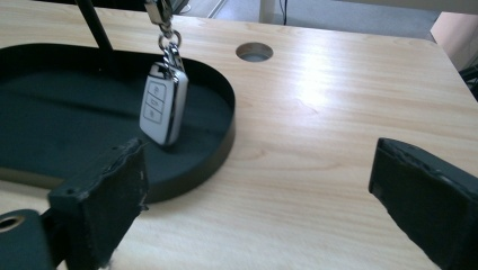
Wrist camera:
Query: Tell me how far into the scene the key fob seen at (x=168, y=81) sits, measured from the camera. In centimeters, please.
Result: 19 cm
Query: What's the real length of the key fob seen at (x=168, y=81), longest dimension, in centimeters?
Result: 6 cm
